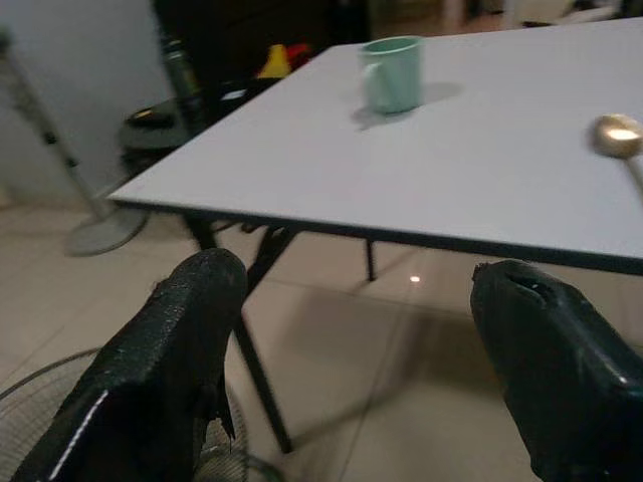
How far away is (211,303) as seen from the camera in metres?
0.079

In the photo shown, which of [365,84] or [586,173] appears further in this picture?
[365,84]

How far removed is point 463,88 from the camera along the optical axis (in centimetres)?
56.9

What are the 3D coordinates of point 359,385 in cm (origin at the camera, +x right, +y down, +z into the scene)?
(8.3, 34.2, 98.3)

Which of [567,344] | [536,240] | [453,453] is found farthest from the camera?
[453,453]

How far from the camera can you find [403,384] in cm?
96.4

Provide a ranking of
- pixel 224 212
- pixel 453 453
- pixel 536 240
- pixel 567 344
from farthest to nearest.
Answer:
pixel 453 453
pixel 224 212
pixel 536 240
pixel 567 344

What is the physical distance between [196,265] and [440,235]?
0.273 metres

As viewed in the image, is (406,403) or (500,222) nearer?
(500,222)

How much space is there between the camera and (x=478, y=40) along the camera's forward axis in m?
0.757

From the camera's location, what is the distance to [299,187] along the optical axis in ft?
1.437

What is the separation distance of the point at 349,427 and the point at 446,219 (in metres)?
0.710

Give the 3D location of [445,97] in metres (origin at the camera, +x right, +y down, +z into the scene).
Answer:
(0.164, -0.195, 0.555)

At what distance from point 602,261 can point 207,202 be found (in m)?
0.367

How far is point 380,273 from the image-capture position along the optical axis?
4.164 feet

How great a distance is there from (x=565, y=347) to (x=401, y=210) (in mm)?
307

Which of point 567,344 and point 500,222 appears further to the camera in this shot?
point 500,222

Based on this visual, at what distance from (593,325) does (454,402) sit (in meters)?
0.944

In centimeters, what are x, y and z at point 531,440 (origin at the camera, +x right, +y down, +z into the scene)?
(3.9, 3.7, 7.6)

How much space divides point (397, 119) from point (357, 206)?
195 mm

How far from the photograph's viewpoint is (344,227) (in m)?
0.371

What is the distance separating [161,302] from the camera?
0.072m

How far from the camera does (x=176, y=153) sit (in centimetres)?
58.9
